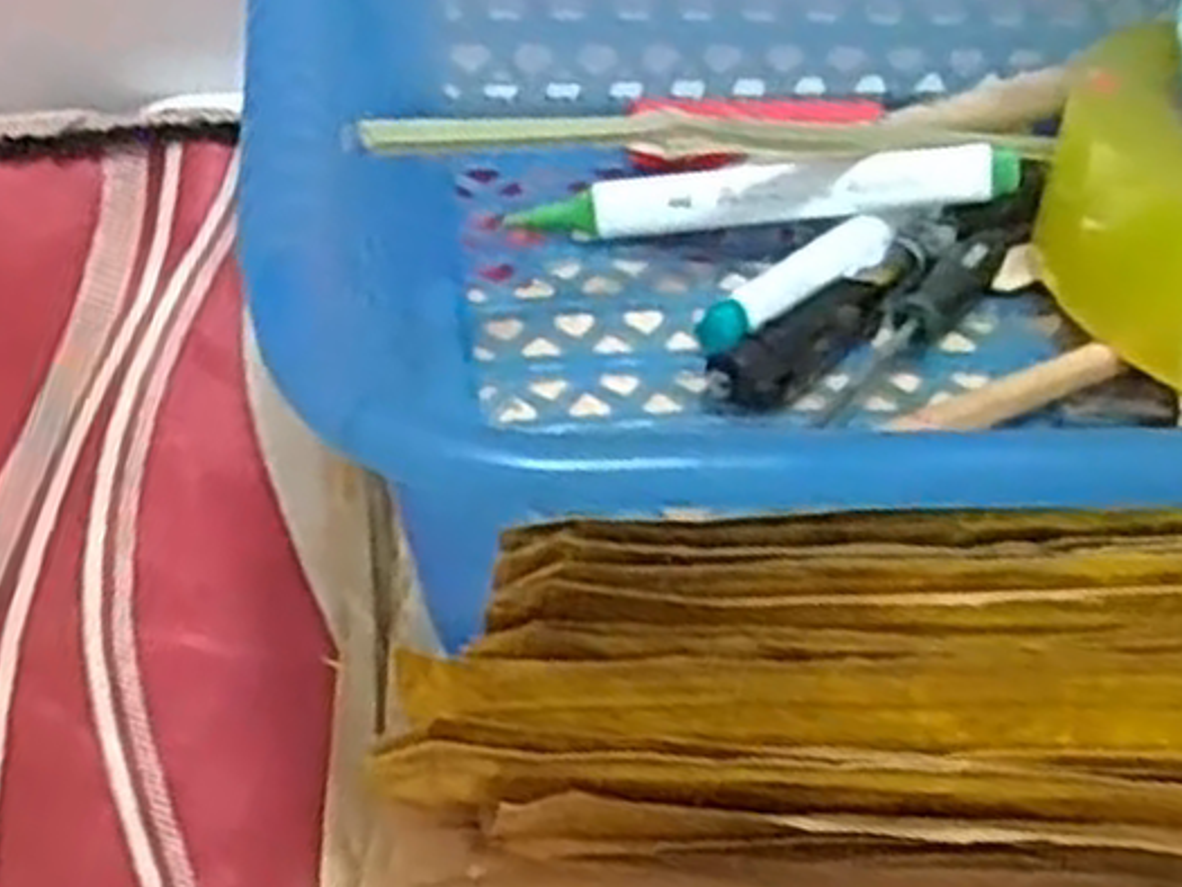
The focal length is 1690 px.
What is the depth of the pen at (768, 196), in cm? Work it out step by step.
Edge pixels: (503, 219), (1024, 170)
Real size across the line of sight ≈ 11.8 cm
Apparent size = √((1024 - 503)² + (219 - 170)²) = 523 px
Distance = focal length × real size / apparent size = 1690 × 11.8 / 523 = 38.1 cm
